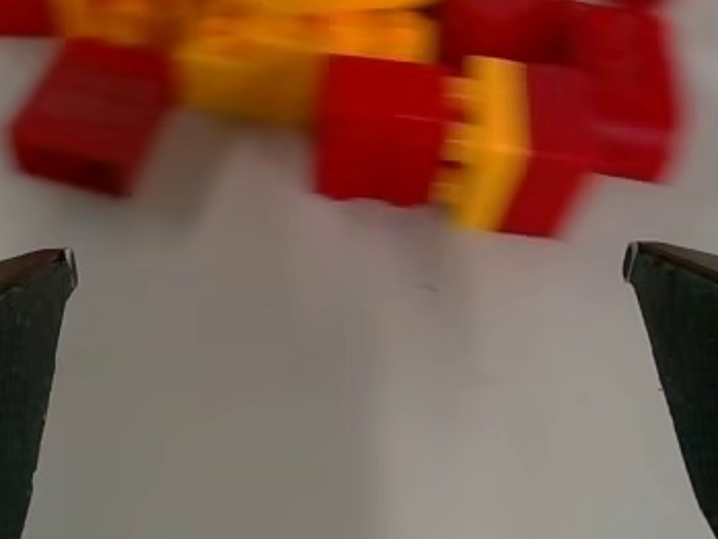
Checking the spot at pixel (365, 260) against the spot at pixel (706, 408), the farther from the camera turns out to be the spot at pixel (365, 260).
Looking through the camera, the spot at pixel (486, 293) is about 19.3 centimeters away.
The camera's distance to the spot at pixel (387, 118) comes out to 17.6 centimeters.
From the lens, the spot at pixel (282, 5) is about 19.0 centimeters away.
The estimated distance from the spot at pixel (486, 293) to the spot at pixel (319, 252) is 4.0 centimeters.
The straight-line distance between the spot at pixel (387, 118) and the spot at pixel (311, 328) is 5.0 centimeters.
